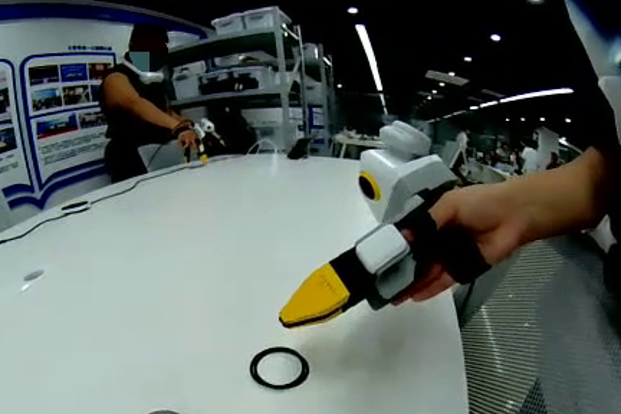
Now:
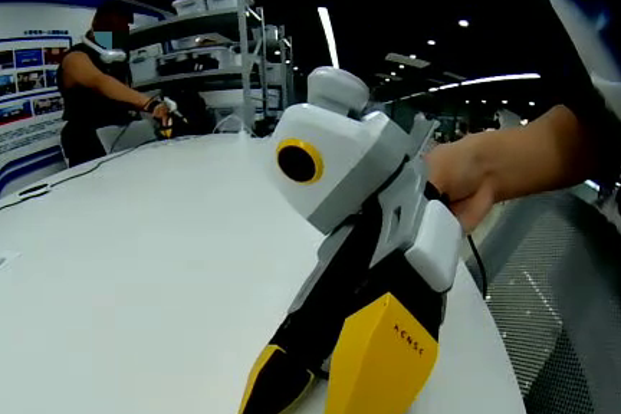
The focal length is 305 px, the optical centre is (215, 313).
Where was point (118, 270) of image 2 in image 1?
[133, 289]
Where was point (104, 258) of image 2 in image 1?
[124, 277]
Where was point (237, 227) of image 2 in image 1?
[240, 255]
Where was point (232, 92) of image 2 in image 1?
[273, 111]
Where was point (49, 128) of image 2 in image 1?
[95, 141]
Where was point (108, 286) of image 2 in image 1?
[123, 302]
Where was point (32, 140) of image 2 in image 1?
[78, 152]
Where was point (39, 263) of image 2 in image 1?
[72, 278]
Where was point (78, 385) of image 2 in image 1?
[86, 375]
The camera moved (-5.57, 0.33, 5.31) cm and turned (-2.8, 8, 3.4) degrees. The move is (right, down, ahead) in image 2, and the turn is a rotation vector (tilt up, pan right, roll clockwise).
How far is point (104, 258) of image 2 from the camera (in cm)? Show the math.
Match in image 1: (124, 277)
Lens distortion: too large to triangulate
Depth by eye ≈ 32.2 cm
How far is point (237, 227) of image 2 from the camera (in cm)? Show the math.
Match in image 1: (240, 255)
Lens distortion: small
Without the rotation = (240, 255) rotated by (2.8, -8, -3.4) degrees = (193, 239)
Shift in x = 193 − 237 = -44 px
Pixels from centre = 193 − 215 = -22 px
Depth = (focal length × move right − pixels from centre × move ahead) ÷ shift = (305 × (-5.57) − (-22) × 5.31) ÷ (-44) = (-1698.85 − (-116.82)) ÷ (-44) = -1582.03 ÷ (-44) = 36.0 cm
